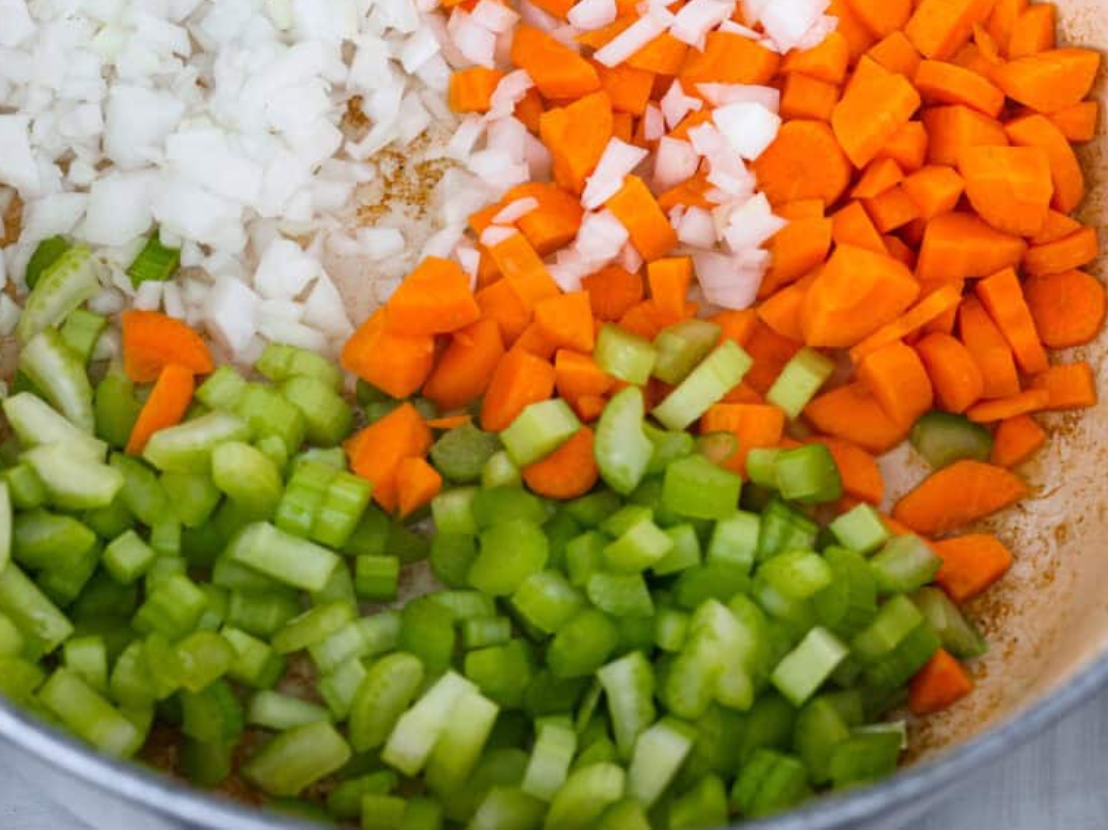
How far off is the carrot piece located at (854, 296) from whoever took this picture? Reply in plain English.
About 0.447 meters.
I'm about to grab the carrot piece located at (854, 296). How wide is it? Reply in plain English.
Around 0.015 meters across.
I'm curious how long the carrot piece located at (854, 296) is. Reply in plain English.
I'd say 0.023 meters.
